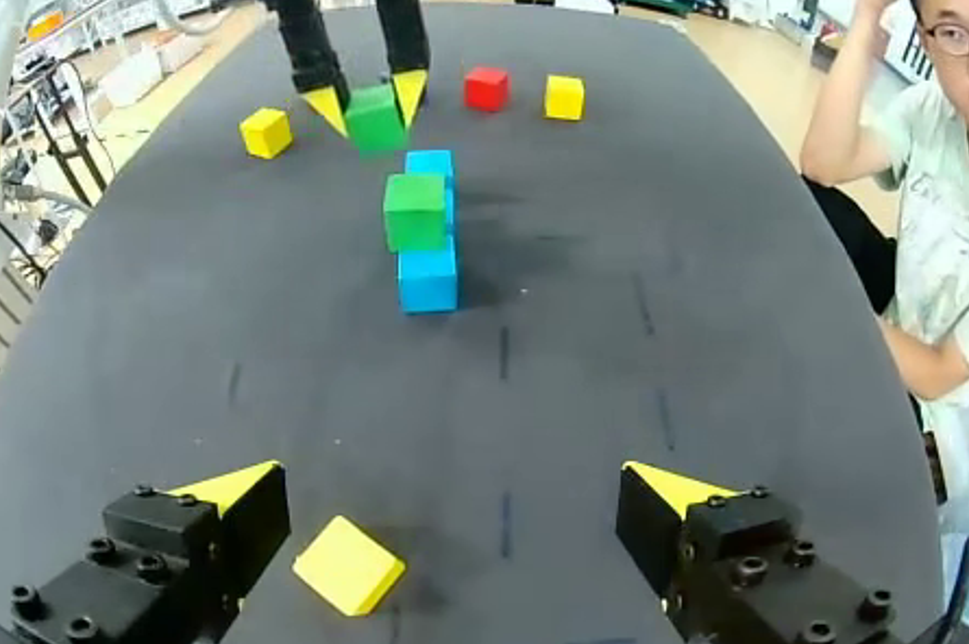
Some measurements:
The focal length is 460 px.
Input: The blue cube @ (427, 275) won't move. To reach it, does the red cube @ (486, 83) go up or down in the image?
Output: down
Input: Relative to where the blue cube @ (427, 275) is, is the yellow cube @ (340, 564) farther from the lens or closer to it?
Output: closer
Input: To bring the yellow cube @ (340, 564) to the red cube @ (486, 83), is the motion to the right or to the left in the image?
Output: right
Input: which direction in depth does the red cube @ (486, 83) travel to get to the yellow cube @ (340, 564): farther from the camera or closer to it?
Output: closer
